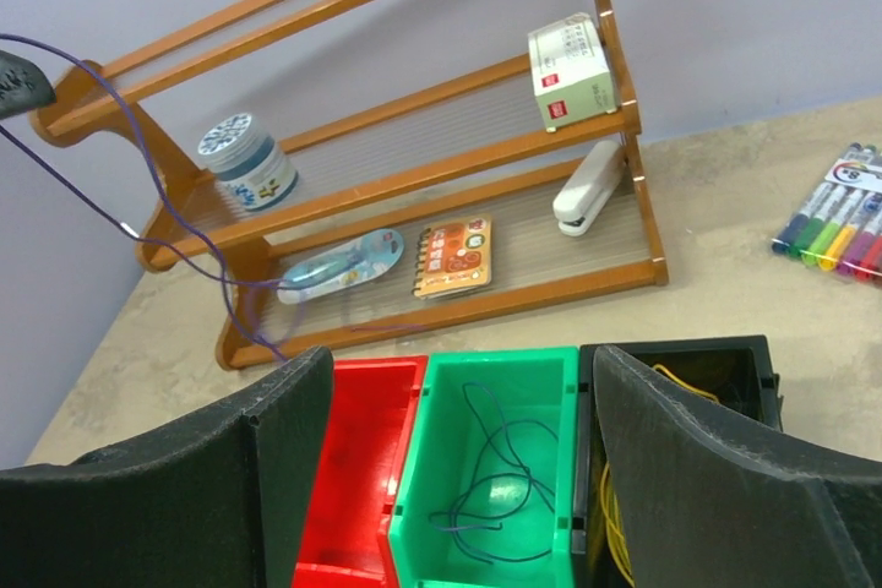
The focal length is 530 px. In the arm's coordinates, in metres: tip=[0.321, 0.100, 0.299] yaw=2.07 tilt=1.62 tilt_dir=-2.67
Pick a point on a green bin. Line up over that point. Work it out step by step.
Green bin: at (504, 358)
Where the gripper would land: below the image
Offset right in the image ≈ -0.052 m
Offset up in the image ≈ 0.148 m
Image right, in the arm's axes = (cos(yaw), sin(yaw)) = (cos(2.07), sin(2.07)) = (-0.479, 0.878)
Image up, in the arm's axes = (-sin(yaw), cos(yaw)) = (-0.878, -0.479)
Move = offset right × image right + offset up × image up = -0.052 × (-0.479, 0.878) + 0.148 × (-0.878, -0.479) = (-0.105, -0.117) m
Target = tip + move = (0.321, 0.100) + (-0.105, -0.117) = (0.216, -0.017) m
Length of the move = √((-0.105)² + (-0.117)²) = 0.157 m
Lined up to begin with (within 0.02 m)? 0.157 ≥ 0.02, so no
